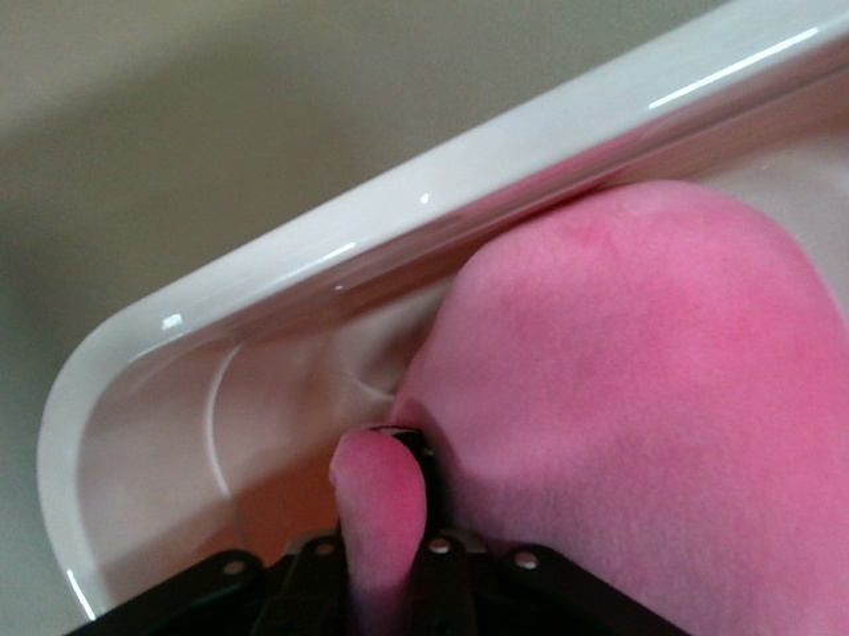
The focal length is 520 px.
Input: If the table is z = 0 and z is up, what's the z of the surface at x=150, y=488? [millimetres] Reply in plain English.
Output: It's 111 mm up.
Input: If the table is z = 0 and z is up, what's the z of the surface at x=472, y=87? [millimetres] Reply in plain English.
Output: Its height is 0 mm.
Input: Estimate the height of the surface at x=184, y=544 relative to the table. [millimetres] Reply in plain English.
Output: Its height is 106 mm.
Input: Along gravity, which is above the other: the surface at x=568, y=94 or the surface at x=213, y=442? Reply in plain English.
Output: The surface at x=568, y=94 is higher.
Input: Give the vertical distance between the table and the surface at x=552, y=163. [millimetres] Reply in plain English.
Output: It's 138 mm up.
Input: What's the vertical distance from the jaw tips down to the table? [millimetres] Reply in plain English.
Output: The drop is 84 mm.
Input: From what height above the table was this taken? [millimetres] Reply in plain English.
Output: The camera is at 228 mm.
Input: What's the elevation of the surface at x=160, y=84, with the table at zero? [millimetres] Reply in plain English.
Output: It's 0 mm up.
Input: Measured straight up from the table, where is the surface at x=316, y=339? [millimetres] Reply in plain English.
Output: It's 23 mm up.
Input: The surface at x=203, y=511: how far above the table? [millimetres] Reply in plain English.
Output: It's 95 mm up.
